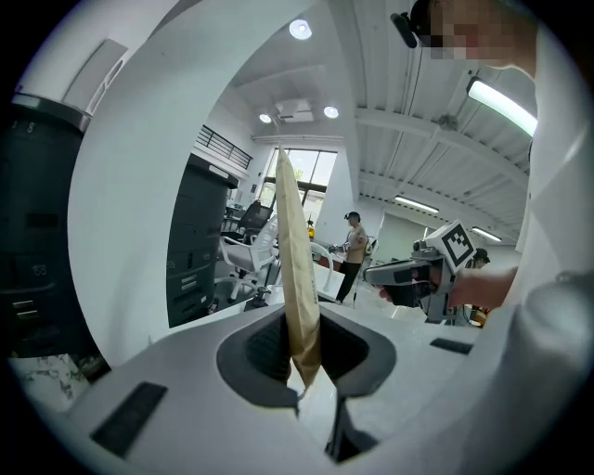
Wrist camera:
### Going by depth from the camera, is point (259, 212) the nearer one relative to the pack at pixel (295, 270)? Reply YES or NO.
NO.

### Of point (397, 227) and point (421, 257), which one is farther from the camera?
Point (397, 227).

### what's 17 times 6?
102

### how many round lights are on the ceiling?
three

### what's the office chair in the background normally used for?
it's used for sitting on, usually at a desk.

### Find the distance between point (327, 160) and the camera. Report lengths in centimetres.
543 cm.

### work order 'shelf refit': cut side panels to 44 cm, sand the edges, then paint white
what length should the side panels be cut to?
44 cm

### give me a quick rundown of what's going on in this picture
a gripper with dark jaws is holding a thin tan item upright in a bright indoor workspace. someone stands in the background near the windows, and another person is close by on the right next to a device with a black and white square marker. there are dark cabinets on the left.

